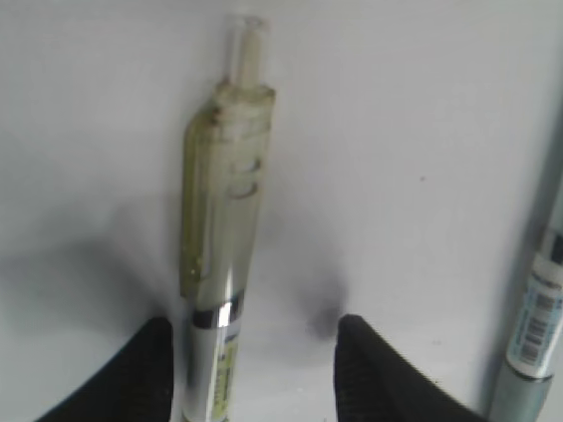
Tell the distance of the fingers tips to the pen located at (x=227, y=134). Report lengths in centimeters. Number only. 5.8
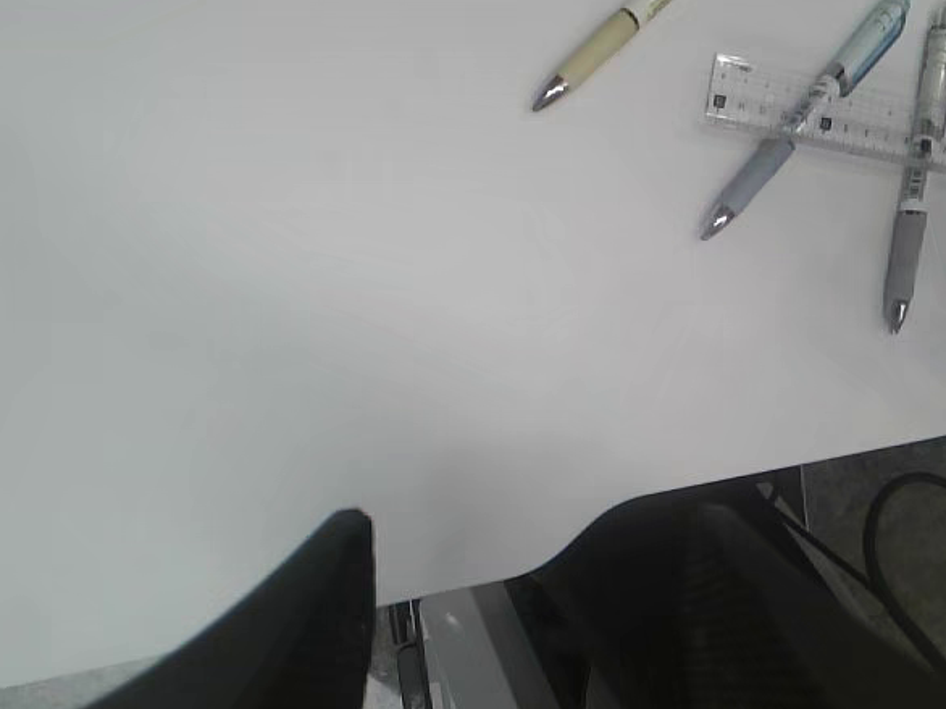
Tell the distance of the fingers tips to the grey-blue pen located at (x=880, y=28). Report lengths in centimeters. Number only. 33.3
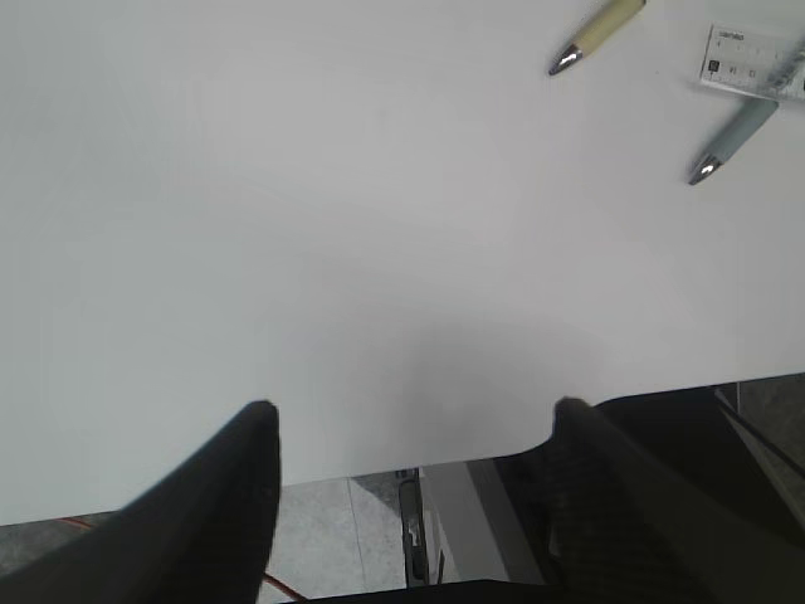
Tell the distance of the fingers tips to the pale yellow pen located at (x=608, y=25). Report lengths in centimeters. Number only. 26.0
